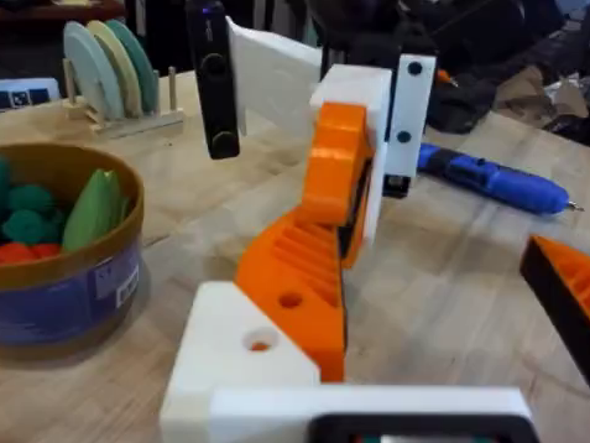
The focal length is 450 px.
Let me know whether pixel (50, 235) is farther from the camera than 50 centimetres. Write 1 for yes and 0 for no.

0

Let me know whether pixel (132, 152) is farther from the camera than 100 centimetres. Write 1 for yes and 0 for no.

0

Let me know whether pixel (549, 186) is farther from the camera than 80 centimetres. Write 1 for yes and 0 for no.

0

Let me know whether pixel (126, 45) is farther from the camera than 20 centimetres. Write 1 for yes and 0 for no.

1

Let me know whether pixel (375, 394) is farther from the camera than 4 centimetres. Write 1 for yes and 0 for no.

1

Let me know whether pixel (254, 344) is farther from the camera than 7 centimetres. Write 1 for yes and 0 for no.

1

